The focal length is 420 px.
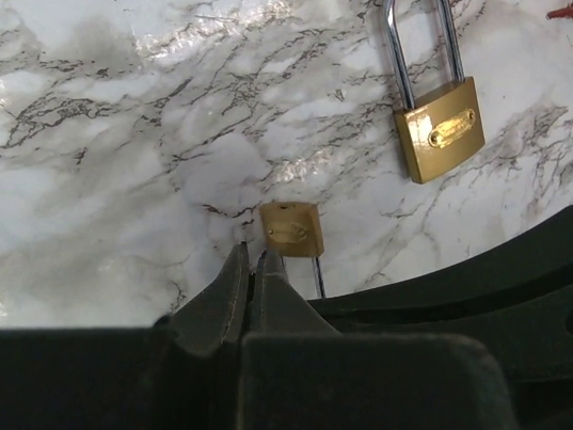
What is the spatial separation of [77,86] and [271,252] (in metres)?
0.107

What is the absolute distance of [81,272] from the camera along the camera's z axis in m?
0.184

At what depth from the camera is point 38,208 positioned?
0.170 metres

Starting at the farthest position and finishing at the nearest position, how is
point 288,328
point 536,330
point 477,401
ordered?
point 536,330 > point 288,328 > point 477,401

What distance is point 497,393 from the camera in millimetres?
32

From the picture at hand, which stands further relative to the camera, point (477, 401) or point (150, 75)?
point (150, 75)

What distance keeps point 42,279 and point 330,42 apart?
6.99 inches

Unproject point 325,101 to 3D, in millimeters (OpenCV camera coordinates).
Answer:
(21, -60, 221)

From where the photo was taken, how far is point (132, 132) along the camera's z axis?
18.0 centimetres

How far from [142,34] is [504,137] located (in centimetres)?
24.5

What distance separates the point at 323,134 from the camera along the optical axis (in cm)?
22.5

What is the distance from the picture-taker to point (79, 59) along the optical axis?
0.164m

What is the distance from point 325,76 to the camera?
0.217 metres

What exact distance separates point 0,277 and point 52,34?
101 millimetres

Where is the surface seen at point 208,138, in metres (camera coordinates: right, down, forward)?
(-0.037, -0.036, 0.196)

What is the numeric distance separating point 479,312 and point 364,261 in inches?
5.49

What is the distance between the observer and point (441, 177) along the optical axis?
27.3 centimetres

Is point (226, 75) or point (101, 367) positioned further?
point (226, 75)

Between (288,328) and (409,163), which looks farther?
(409,163)

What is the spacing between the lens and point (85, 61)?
165mm

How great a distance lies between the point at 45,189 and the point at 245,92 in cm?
9.9

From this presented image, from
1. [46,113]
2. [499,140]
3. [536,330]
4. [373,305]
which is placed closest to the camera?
[536,330]

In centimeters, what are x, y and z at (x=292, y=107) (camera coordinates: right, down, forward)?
(0.3, -5.5, 21.3)
